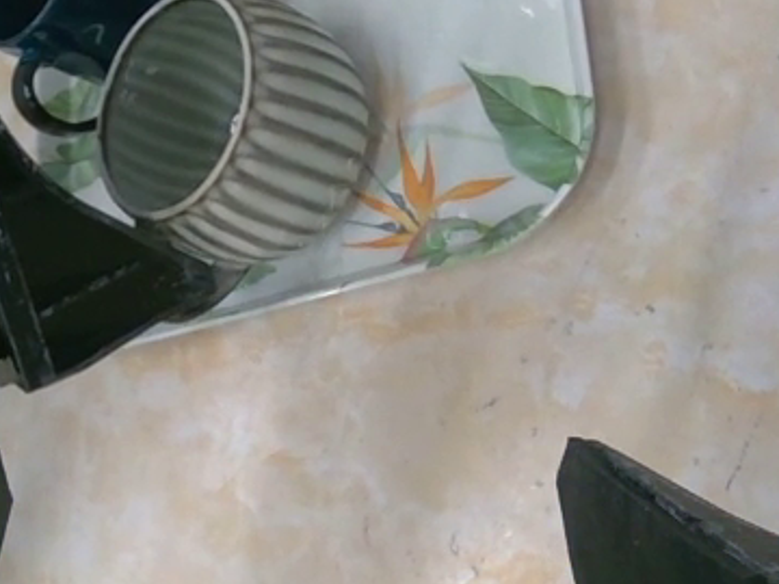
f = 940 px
The grey striped mug is approximately 106 mm in width.
The distance between the lens and the tray is 366 mm.
The grey striped mug lies at roughly 363 mm from the camera.
